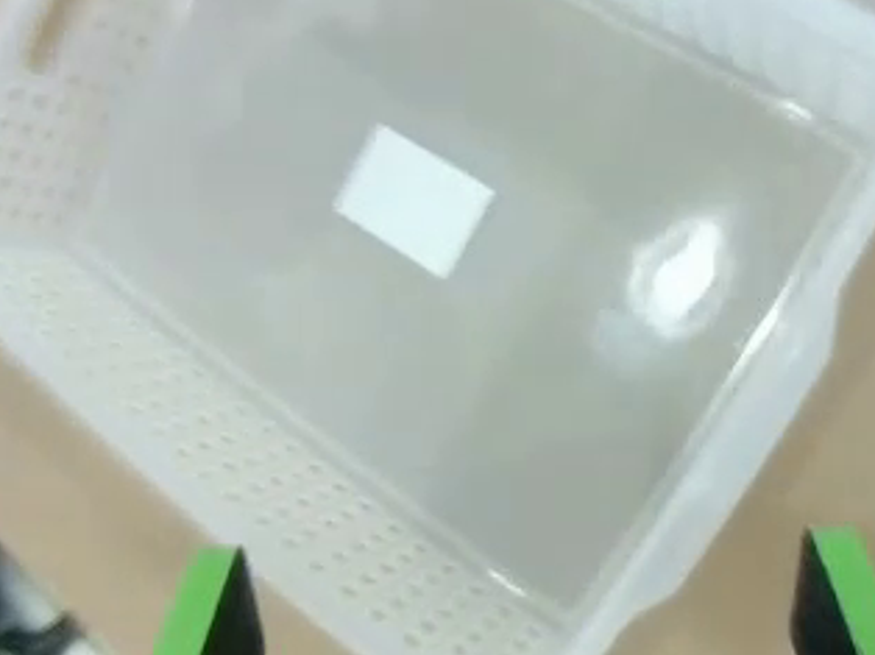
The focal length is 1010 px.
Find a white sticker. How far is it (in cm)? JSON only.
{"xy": [419, 204], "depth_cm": 34.7}
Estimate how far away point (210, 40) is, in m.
0.380
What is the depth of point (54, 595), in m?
0.404
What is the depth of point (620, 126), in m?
0.325
